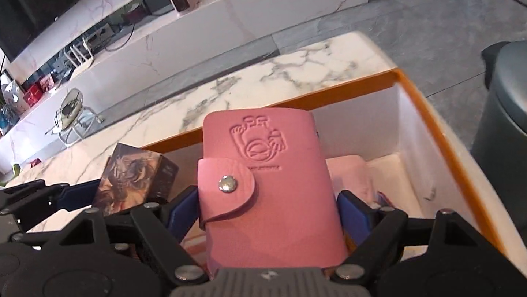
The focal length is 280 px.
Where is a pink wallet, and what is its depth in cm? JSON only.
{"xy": [268, 205], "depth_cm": 12.4}
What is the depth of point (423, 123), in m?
0.178
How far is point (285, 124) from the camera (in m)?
0.153
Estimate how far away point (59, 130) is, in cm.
124.8
